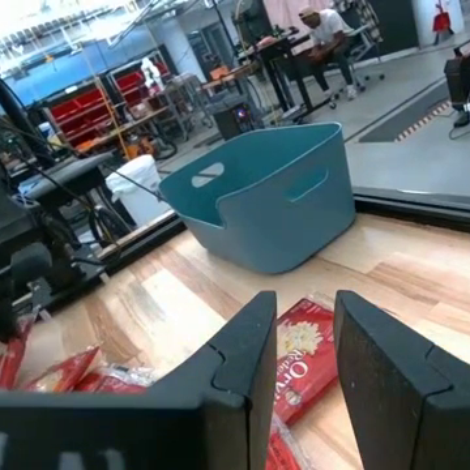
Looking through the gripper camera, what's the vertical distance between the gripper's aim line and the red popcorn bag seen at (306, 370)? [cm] down by 15.0
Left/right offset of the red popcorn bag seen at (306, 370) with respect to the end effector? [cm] right by 2.0
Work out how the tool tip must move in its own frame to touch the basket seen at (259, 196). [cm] left by 1.7; down by 6.4; forward by 34.3
